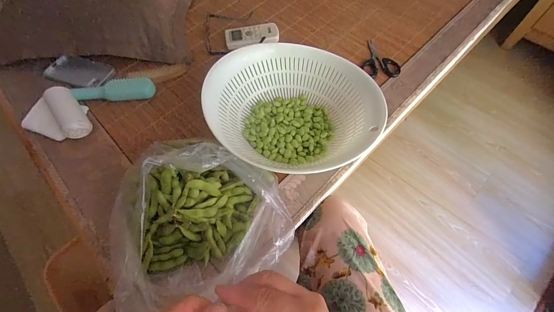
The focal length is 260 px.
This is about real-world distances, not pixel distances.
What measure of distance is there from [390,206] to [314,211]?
56.6 centimetres

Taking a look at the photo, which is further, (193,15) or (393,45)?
(193,15)

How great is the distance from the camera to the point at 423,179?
0.970 meters

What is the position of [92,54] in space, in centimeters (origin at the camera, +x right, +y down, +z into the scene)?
(-41.8, -23.0, 59.6)

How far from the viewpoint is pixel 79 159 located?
0.493 metres

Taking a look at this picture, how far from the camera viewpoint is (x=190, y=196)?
1.237 feet

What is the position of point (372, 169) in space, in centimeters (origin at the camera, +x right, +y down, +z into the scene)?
(35.2, 5.1, 96.7)

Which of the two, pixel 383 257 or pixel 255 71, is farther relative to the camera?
pixel 383 257

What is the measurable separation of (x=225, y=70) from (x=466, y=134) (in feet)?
3.344

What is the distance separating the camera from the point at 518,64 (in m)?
1.171

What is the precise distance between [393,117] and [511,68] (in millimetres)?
1118

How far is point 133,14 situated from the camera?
59.2 cm

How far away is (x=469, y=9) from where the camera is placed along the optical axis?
64.0 centimetres

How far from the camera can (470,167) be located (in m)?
0.941

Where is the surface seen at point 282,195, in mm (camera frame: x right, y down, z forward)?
(9, 66, 432)

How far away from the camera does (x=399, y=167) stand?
38.51 inches

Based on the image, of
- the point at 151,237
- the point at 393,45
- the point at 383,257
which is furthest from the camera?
the point at 383,257

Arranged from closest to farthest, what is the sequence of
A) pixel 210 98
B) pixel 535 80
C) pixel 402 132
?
pixel 210 98, pixel 402 132, pixel 535 80

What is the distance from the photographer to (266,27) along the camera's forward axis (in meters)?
0.624

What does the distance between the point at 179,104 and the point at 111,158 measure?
16.6 cm

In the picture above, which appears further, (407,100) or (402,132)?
(402,132)

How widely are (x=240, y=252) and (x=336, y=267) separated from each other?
0.495ft

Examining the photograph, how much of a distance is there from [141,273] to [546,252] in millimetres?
1164
